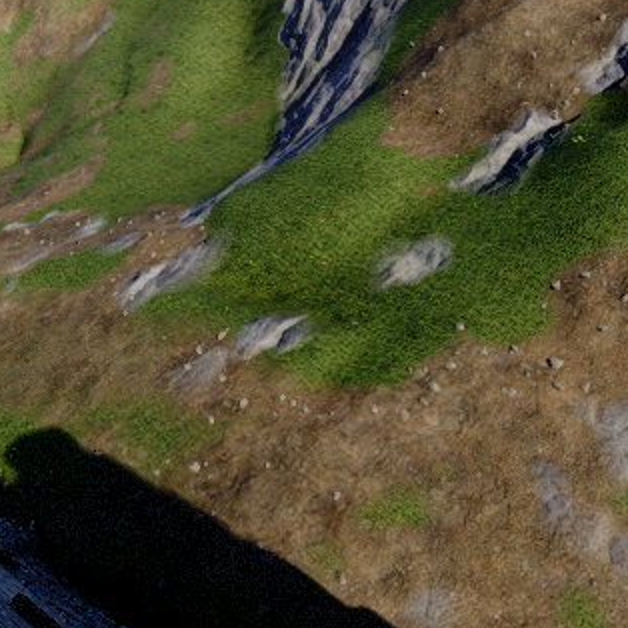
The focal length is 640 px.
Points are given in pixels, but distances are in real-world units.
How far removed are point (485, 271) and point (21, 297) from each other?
1883 centimetres

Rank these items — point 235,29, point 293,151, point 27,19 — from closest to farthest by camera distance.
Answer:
point 293,151 < point 235,29 < point 27,19

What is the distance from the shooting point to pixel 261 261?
24.6 meters

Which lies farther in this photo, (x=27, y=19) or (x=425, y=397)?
(x=27, y=19)

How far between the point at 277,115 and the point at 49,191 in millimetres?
14184

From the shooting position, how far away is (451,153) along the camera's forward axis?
24.7 m

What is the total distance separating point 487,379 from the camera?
18.1m

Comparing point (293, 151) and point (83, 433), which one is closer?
point (83, 433)

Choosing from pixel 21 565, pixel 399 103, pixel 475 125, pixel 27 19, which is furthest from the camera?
pixel 27 19

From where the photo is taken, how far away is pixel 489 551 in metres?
15.5

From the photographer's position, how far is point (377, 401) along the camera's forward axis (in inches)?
718

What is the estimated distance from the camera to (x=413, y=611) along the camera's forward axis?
1485cm

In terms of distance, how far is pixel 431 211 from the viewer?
23.1 metres

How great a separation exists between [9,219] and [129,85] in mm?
14383

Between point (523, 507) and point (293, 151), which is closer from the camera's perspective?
point (523, 507)

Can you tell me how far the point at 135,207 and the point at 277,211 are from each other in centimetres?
1057

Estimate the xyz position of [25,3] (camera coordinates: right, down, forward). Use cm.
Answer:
(-2514, -2719, 5047)

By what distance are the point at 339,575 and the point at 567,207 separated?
12.5 m

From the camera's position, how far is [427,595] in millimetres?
15028

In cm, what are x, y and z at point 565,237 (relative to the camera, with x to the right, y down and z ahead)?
(706, -235, 1979)

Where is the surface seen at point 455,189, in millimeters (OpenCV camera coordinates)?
(4810, -4534, 23433)

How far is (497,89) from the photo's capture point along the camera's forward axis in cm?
2535

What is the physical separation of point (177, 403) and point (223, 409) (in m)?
1.70
